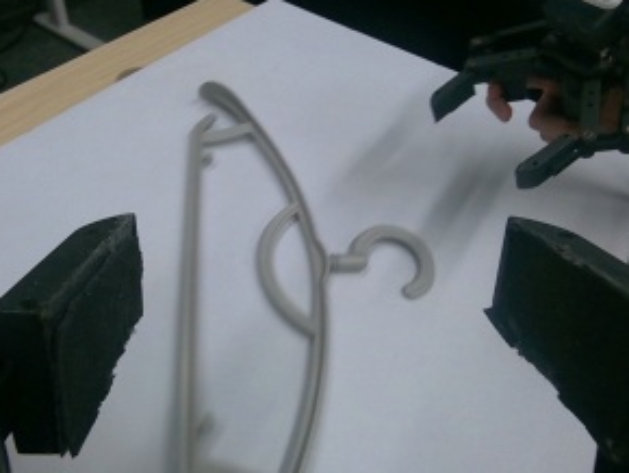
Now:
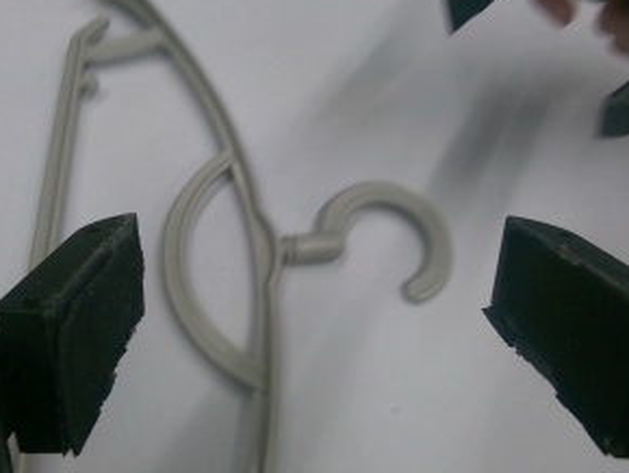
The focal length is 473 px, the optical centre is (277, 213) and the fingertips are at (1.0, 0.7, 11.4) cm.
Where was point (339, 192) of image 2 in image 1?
[364, 230]
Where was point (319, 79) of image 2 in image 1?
[352, 155]
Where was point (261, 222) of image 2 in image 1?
[317, 245]
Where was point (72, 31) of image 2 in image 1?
[194, 123]
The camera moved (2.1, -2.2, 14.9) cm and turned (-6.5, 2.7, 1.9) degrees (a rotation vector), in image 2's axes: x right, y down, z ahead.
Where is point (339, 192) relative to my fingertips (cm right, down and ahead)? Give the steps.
In image 1: (364, 230)
Lens distortion: small
Corrected for the turn = (364, 230) rotated by (6.5, -2.7, -1.9) degrees = (341, 174)
Parallax in y = 174 − 192 = -18 px
Pixels from centre = 174 − 213 = -39 px
Depth = (focal length × move down − pixels from centre × move ahead) ÷ parallax = (473 × (-2.2) − (-39) × 14.9) ÷ (-18) = (-1040.6 − (-581.1)) ÷ (-18) = -459.5 ÷ (-18) = 25.5 cm
Right of the camera = (x − centre x) × depth ÷ focal length = (339 − 277) × 25.5 ÷ 473 = 3.3 cm
Down from the camera = (y − centre y) × depth ÷ focal length = (192 − 213) × 25.5 ÷ 473 = -1.1 cm
From the fingertips = (right, down, depth) − fingertips = (3.3, -1.1, 25.5) − (1.0, 0.7, 11.4) = (2.3, -1.8, 14.1) cm
Between the fingers? no
